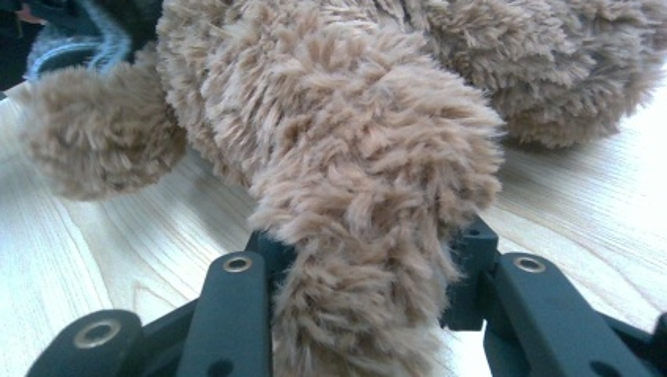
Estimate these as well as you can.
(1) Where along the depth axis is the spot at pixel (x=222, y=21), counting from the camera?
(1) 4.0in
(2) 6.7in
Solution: 1
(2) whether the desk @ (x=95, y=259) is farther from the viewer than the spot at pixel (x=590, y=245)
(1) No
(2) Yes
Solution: 2
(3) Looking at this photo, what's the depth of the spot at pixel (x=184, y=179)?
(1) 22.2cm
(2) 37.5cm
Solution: 1
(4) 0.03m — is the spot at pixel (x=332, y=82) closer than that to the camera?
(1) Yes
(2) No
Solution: 2
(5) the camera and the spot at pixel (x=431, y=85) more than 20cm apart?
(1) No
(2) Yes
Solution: 1
